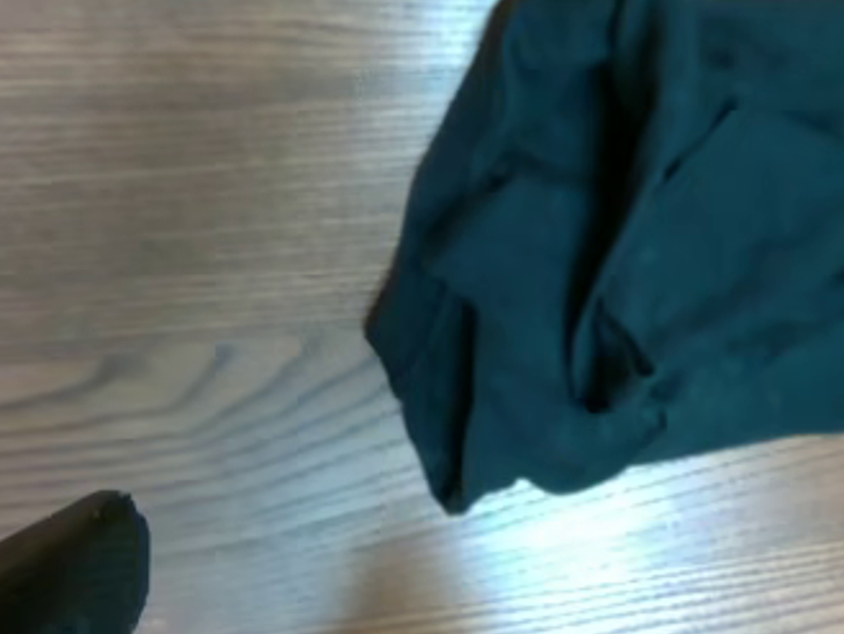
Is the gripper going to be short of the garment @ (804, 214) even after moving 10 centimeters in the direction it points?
yes
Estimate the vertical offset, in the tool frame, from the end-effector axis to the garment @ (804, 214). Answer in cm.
down 5.4 centimeters
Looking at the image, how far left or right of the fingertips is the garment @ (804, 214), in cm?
right 9.6 centimeters
